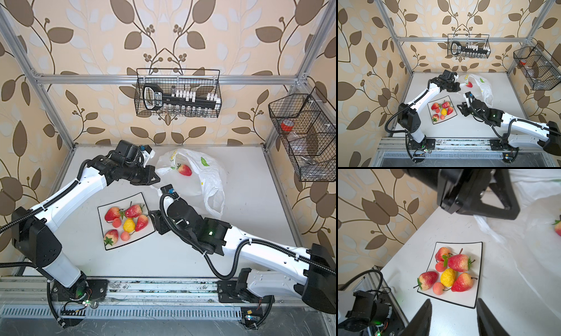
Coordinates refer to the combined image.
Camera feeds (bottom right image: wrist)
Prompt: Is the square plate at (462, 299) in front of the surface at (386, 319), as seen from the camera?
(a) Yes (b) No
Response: (a)

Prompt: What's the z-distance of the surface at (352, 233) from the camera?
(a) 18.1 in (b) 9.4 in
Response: (a)

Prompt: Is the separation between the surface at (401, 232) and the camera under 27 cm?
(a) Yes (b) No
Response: (b)

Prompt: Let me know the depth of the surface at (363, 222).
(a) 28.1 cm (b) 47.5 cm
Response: (b)

